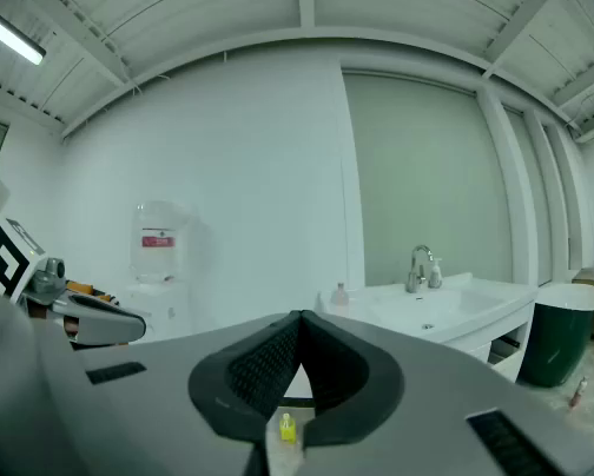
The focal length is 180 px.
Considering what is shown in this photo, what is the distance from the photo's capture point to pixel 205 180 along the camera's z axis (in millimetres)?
1038

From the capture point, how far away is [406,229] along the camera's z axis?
1069mm

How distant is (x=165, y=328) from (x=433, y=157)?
2.200 metres

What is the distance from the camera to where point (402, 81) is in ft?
3.653

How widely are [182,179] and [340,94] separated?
1.234 metres

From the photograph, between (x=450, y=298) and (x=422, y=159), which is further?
(x=422, y=159)

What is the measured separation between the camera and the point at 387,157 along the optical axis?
3.582 feet

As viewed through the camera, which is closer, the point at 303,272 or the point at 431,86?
the point at 303,272

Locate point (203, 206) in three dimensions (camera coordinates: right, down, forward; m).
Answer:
(-0.590, -0.190, 1.034)

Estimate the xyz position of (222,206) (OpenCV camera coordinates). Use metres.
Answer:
(-0.455, -0.185, 1.022)

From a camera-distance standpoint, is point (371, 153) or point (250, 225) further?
point (371, 153)

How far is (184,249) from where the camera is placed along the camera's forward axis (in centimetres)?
103.9

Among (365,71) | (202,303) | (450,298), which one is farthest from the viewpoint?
(365,71)

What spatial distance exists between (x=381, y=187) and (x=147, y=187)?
66.72 inches

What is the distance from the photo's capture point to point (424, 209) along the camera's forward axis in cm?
106.3

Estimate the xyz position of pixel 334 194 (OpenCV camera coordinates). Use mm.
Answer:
(209, -240, 966)

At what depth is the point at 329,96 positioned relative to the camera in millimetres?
984

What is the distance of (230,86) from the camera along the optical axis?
41.49 inches

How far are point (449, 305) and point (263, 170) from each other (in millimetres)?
1326

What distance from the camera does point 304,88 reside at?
1.000 metres

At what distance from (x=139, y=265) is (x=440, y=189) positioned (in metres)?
2.014

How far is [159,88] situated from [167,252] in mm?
1637

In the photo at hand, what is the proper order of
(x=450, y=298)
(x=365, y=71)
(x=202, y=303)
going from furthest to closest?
(x=365, y=71)
(x=202, y=303)
(x=450, y=298)
